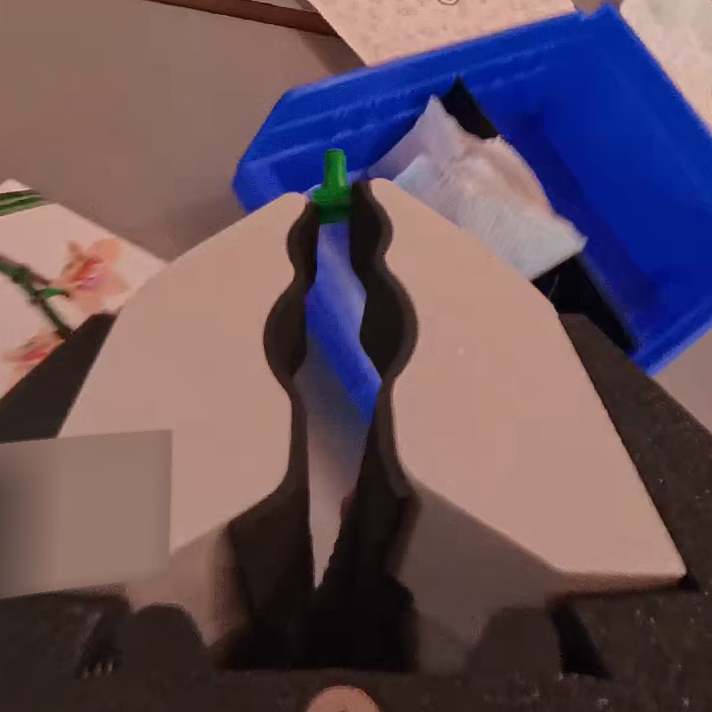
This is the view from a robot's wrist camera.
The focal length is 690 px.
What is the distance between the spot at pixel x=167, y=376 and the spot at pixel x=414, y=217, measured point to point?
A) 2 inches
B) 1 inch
A
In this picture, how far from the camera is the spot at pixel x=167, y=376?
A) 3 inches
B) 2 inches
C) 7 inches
A
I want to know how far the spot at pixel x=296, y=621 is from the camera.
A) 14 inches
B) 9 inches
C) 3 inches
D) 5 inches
A
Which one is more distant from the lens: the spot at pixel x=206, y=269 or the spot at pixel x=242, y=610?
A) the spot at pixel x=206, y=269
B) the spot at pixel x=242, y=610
A
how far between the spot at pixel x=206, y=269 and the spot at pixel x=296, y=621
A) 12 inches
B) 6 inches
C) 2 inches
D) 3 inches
A
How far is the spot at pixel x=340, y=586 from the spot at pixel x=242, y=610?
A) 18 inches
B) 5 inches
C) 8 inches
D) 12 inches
D
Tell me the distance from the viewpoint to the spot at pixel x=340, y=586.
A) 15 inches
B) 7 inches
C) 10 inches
A
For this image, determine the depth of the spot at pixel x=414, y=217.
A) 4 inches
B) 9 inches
A
